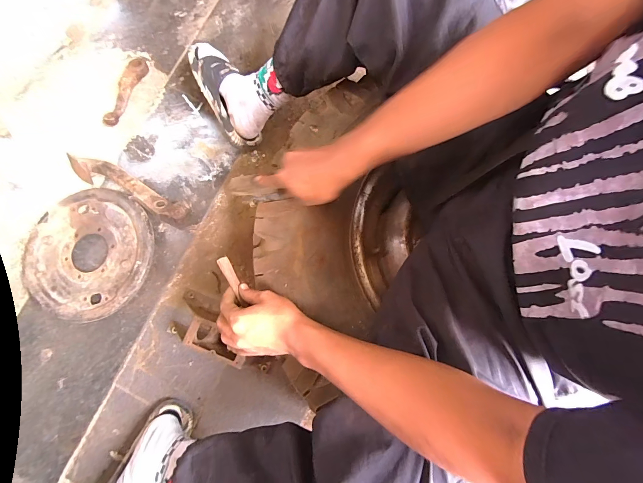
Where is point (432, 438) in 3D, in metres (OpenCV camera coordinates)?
(0.098, 0.173, 0.273)

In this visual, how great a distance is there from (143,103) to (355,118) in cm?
58.8

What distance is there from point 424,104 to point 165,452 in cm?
64.6

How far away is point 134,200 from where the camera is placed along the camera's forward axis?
2.307 ft

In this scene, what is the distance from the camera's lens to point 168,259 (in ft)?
2.328

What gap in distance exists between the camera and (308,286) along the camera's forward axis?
49.2 cm

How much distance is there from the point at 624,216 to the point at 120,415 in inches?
32.96

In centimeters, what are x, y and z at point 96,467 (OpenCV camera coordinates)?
(-43.5, 43.8, 60.3)

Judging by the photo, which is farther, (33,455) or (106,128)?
(106,128)

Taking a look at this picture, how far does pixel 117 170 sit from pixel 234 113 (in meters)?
0.317

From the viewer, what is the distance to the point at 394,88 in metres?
0.443

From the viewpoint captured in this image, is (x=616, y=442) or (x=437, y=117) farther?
(x=437, y=117)

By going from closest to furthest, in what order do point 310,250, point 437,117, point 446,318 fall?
point 437,117
point 446,318
point 310,250

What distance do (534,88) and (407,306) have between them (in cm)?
27.2

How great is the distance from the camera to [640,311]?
0.682 ft

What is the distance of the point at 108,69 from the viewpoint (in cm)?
83.0

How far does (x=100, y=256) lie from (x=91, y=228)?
6.6 centimetres

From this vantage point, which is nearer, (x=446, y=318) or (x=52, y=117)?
(x=446, y=318)

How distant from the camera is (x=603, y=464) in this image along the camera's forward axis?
17.9cm

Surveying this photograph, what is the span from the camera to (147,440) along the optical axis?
546 mm

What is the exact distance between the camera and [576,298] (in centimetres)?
27.3

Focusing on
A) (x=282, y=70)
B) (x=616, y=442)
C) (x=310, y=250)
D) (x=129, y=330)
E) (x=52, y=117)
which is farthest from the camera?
(x=52, y=117)

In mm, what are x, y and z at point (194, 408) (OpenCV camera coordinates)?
(-259, 340, 632)
